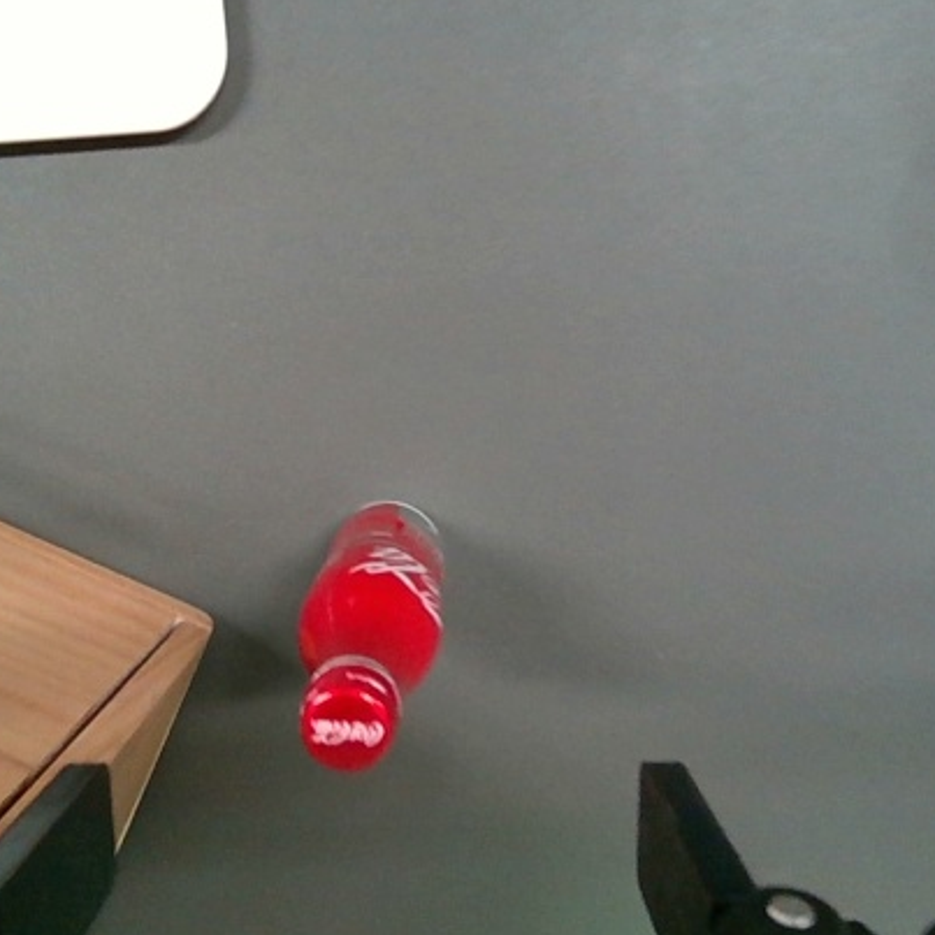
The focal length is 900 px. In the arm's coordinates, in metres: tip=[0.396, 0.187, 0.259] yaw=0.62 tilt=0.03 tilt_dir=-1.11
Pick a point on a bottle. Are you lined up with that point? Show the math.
Bottle: pixel (372, 611)
Spot straight below the gripper: (406, 495)
Offset right in the picture ≈ -0.009 m
Offset up in the picture ≈ -0.018 m
Picture right, in the arm's axes = (cos(yaw), sin(yaw)) = (cos(0.62), sin(0.62)) = (0.814, 0.581)
Picture up, in the arm's axes = (-sin(yaw), cos(yaw)) = (-0.581, 0.814)
Move = offset right × picture right + offset up × picture up = -0.009 × (0.814, 0.581) + (-0.018) × (-0.581, 0.814) = (0.003, -0.020) m
New position = tip + move = (0.396, 0.187) + (0.003, -0.020) = (0.399, 0.167) m
Length of the move = √(0.003² + (-0.020)²) = 0.02022 m
Lined up (within 0.02 m)? 0.02022 ≥ 0.02, so no
